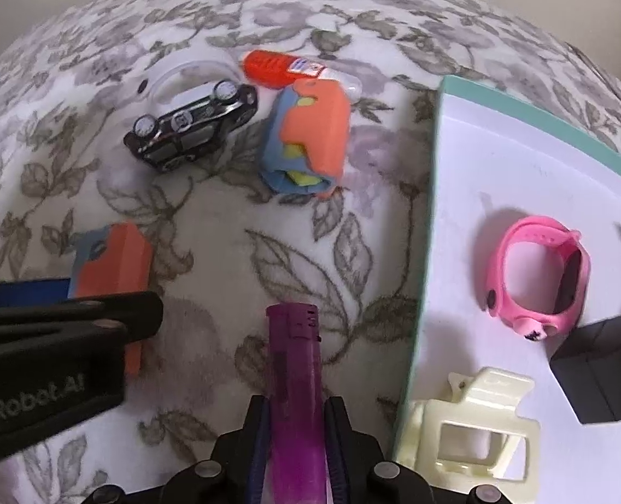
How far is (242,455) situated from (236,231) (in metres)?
0.10

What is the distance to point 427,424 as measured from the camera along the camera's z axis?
0.296ft

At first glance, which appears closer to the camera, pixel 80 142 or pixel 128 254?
pixel 128 254

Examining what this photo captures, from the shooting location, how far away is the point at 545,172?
0.17 m

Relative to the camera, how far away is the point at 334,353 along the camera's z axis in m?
0.13

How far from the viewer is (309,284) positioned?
0.14 meters

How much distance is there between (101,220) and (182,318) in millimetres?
81

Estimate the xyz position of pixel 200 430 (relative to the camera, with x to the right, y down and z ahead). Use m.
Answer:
(-0.044, 0.070, 0.115)

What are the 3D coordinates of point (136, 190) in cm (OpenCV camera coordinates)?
(-9.4, -3.8, 16.7)

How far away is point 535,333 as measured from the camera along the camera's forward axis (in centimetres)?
11.3

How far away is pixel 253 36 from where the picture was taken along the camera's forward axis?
0.757 feet

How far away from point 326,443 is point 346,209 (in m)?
0.10

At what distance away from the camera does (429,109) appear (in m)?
0.19

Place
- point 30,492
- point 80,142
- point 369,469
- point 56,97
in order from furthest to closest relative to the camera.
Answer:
point 56,97
point 80,142
point 30,492
point 369,469

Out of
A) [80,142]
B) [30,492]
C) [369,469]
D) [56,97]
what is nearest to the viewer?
[369,469]

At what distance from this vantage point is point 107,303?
92 mm

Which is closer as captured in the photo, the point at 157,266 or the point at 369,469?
the point at 369,469

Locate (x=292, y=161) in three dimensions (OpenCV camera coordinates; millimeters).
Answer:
(-8, -41, 147)

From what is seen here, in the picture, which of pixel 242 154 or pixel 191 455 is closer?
pixel 191 455

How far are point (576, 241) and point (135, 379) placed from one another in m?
0.21

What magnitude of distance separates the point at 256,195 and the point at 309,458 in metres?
0.12

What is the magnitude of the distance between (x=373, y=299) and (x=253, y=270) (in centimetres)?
5.3

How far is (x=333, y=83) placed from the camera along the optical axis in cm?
16.8
